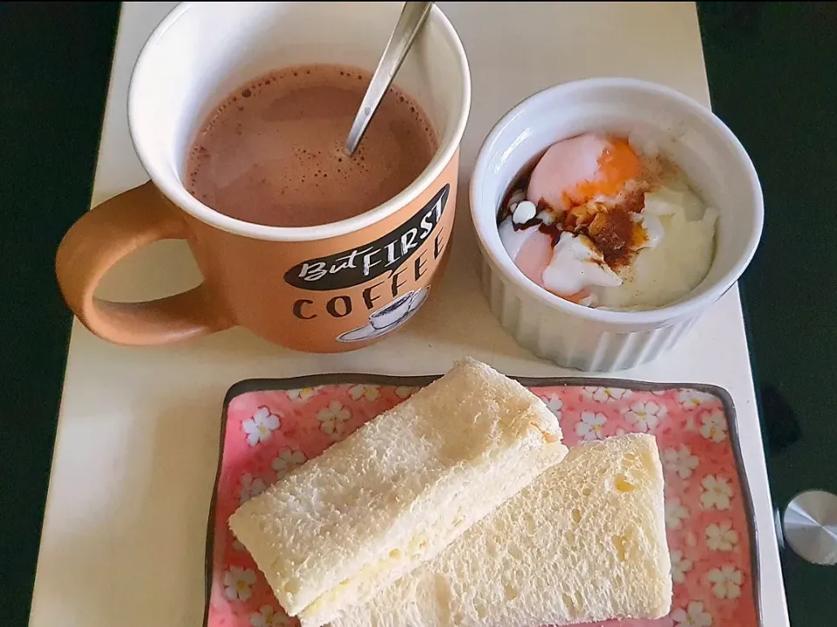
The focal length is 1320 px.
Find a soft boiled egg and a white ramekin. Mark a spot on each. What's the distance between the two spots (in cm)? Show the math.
Soft boiled egg: at (582, 171), depth ≈ 43.8 cm
White ramekin: at (683, 146), depth ≈ 43.7 cm
Difference across the image ≈ 3.4 cm
Depth difference = 43.8 − 43.7 = 0.1 cm
Straight-line distance = √(difference across the image² + depth difference²) = √(3.4² + 0.1²) = 3.4 cm
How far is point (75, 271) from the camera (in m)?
0.372
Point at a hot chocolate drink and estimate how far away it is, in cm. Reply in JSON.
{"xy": [306, 149], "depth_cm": 41.8}
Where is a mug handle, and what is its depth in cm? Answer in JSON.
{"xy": [111, 248], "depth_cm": 37.2}
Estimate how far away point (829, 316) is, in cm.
45.1
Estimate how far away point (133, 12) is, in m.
0.508
